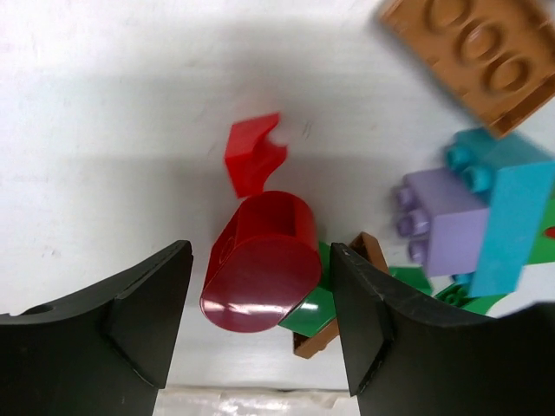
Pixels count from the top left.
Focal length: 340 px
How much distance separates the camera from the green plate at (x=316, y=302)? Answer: 14.5cm
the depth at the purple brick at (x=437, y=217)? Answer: 12.2cm
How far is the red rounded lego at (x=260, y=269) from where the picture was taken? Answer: 12.8cm
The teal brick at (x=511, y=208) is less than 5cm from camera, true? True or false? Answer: false
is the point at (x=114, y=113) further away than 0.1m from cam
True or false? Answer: true
